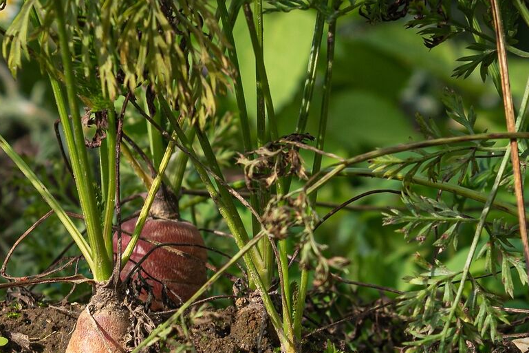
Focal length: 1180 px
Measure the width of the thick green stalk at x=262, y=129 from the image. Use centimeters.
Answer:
Maybe 0.8 centimeters.
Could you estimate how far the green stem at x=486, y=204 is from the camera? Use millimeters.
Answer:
The camera is 585 millimeters from the green stem at x=486, y=204.
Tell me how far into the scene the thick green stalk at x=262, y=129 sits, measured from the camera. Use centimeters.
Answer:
It's about 63.6 centimeters away.
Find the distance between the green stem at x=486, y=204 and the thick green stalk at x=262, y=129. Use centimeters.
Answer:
roughly 12.5 centimeters
